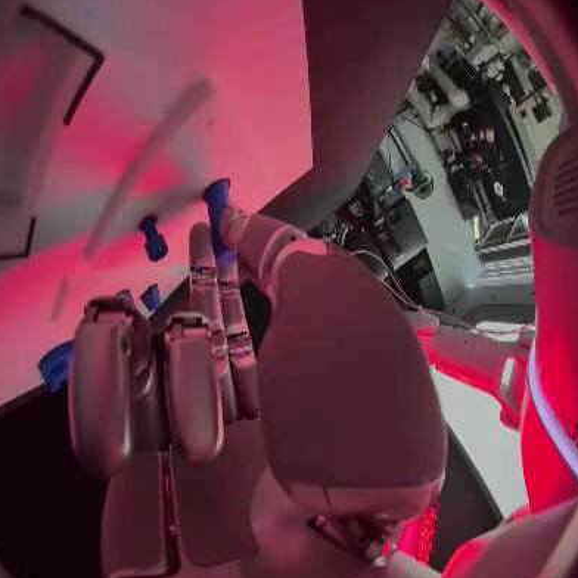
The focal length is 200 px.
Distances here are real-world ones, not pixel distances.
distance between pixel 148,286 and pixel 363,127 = 28.2 cm.
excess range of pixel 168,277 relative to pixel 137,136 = 13.9 cm.
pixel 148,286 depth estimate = 17.0 cm.
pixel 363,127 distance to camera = 20.4 cm.
